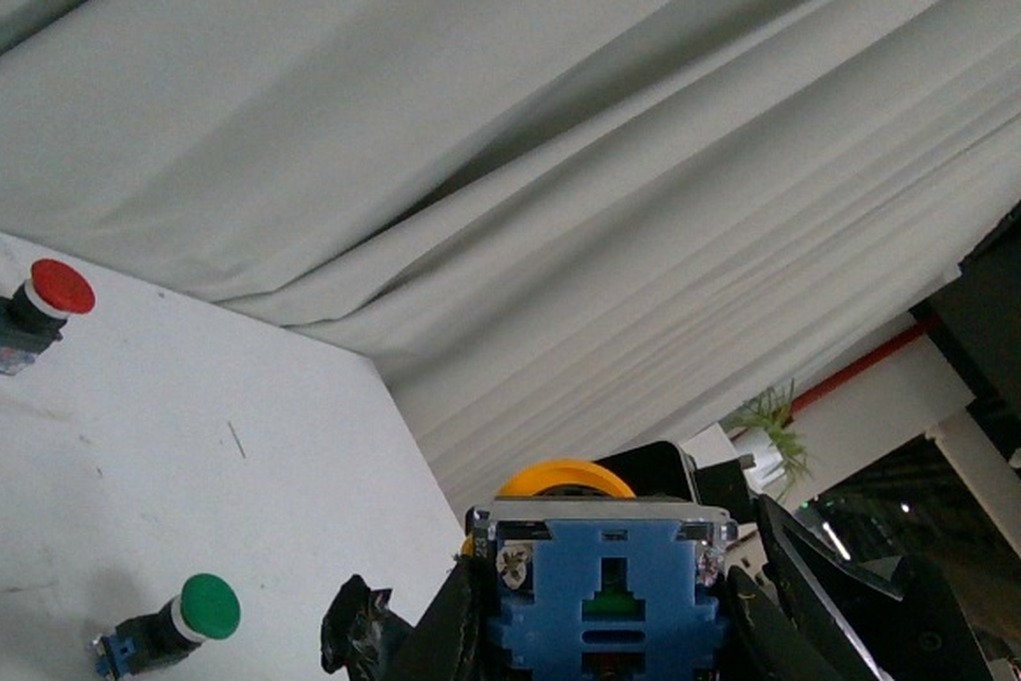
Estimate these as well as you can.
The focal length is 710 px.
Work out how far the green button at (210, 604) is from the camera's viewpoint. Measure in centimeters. 37.0 cm.
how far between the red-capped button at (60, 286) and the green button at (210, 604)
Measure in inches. 8.1 in.
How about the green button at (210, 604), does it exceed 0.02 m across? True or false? True.
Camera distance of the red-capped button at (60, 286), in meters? 0.404 m.
